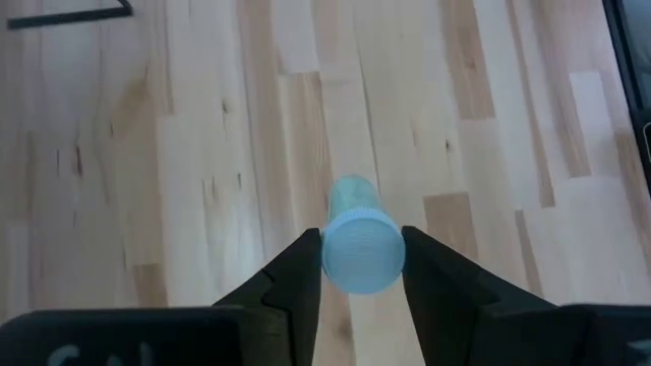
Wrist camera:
[request] checking depth order, the surface at column 141, row 194 or the green-teal bottle @ column 358, row 242 nearer the camera? Tell me briefly.
[reply] The green-teal bottle @ column 358, row 242.
[request] Tell me how far into the scene the surface at column 576, row 107 sits, measured from the camera. I need it in centimeters. Tell me briefly.
[reply] Around 34.6 cm.
[request] What's the z-distance of the surface at column 570, row 27 from the camera, in centimeters? Tell me briefly.
[reply] The surface at column 570, row 27 sits about 35.7 cm away.
[request] What's the distance from my viewpoint to the surface at column 196, row 279, in centimeters? Tell me briefly.
[reply] Somewhere near 32.1 cm.
